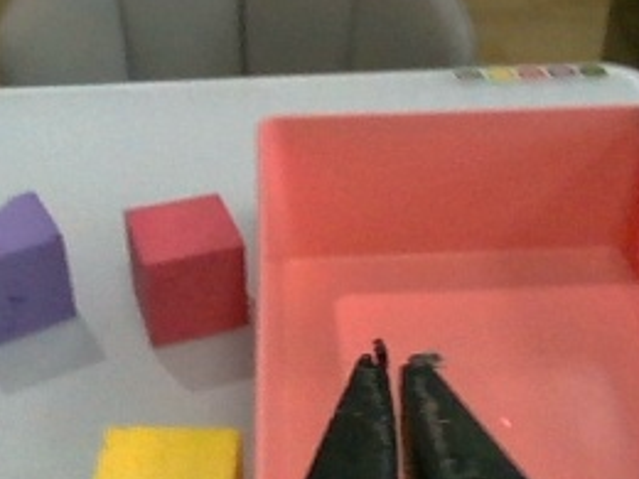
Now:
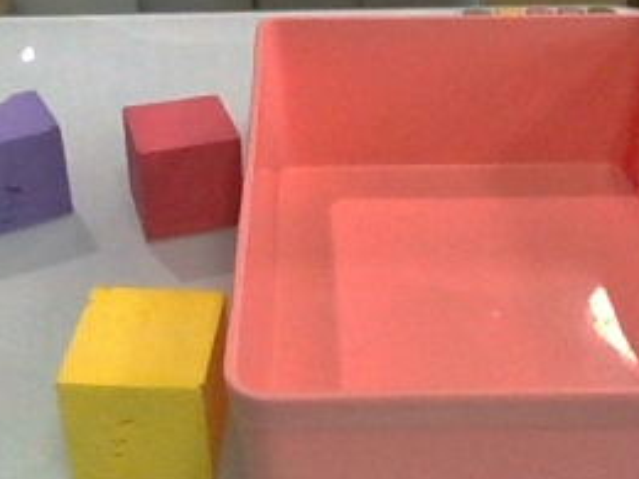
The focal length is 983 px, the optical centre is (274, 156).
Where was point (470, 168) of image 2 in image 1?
[472, 256]
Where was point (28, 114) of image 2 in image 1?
[28, 220]
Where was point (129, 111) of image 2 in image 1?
[130, 214]
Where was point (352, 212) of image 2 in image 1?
[358, 310]
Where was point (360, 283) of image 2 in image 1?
hidden
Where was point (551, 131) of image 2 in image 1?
[552, 218]
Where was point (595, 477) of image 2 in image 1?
out of view
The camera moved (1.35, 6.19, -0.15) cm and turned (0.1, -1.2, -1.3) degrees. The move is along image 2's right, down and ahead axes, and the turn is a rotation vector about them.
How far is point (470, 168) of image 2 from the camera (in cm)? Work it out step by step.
Match in image 1: (472, 256)
Lens distortion: small
Corrected for the turn = (472, 256) rotated by (-0.1, 1.2, 1.3) degrees = (491, 263)
Shift in y = 263 - 168 = 95 px
Pixels from centre = 263 - 156 = 107 px
Depth = (focal length × move down - pixels from centre × move ahead) / shift = (983 × 6.19 - 107 × (-0.15)) / 95 = (6084.77 - (-16.05)) / 95 = 6100.82 / 95 = 64.2 cm
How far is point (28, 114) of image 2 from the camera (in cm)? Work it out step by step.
Match in image 1: (28, 220)
Lens distortion: small
Corrected for the turn = (28, 220) rotated by (-0.1, 1.2, 1.3) degrees = (48, 216)
Shift in y = 216 - 114 = 102 px
Pixels from centre = 216 - 156 = 60 px
Depth = (focal length × move down - pixels from centre × move ahead) / shift = (983 × 6.19 - 60 × (-0.15)) / 102 = (6084.77 - (-9)) / 102 = 6093.77 / 102 = 59.7 cm
